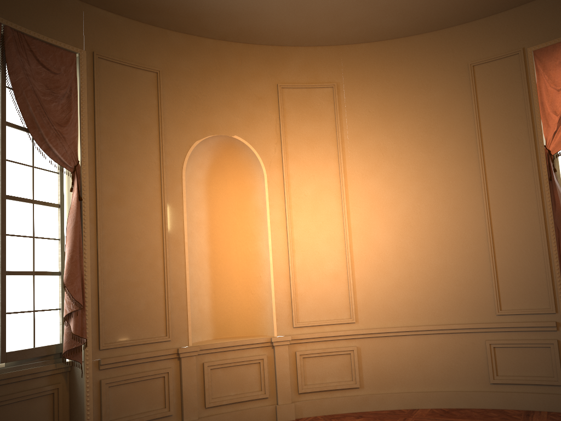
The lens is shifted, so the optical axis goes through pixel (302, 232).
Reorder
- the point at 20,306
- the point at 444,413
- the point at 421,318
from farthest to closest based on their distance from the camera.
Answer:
the point at 421,318 > the point at 444,413 > the point at 20,306

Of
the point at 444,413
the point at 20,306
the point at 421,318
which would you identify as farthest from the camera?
the point at 421,318

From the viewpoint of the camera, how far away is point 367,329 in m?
5.42

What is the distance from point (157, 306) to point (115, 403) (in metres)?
0.94

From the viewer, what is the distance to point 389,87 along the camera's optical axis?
18.8ft

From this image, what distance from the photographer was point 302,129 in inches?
224

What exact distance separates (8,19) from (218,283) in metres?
3.21

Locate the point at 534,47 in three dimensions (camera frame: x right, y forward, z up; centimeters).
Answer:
(246, 514, 196)

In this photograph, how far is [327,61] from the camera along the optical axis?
5822mm

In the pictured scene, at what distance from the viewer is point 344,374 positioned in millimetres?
5409

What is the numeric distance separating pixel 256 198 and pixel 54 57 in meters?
2.44

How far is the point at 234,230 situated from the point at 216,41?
216cm

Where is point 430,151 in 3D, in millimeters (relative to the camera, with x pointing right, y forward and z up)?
(1460, 5568, 938)

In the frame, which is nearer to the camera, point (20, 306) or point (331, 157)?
point (20, 306)

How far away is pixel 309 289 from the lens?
5478 millimetres

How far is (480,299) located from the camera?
17.3 ft

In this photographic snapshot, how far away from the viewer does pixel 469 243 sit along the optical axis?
5344 mm

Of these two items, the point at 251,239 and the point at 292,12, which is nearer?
the point at 292,12

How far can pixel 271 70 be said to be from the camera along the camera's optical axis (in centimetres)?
571

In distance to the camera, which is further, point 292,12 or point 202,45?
point 202,45

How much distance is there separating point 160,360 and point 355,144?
10.5ft

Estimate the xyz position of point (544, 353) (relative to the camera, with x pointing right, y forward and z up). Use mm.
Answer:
(2459, 4940, -1223)

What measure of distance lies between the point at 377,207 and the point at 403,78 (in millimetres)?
1566
